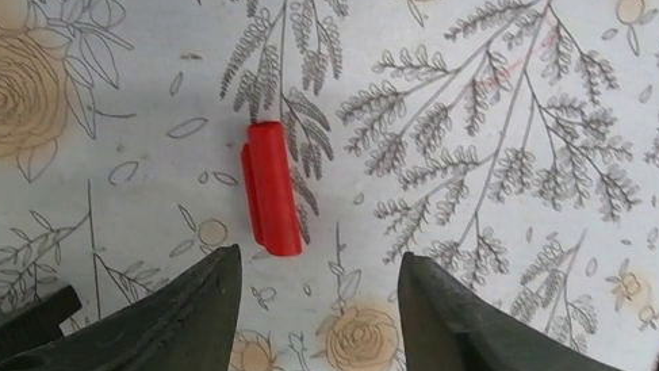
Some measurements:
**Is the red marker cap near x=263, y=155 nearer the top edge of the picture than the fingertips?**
Yes.

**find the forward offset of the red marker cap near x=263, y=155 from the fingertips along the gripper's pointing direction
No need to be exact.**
41 mm or so.

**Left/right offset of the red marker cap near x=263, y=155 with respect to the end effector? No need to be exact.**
16 mm to the left to line up with the red marker cap near x=263, y=155.

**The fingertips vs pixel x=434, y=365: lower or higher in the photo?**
In the photo, the fingertips appear higher than pixel x=434, y=365.

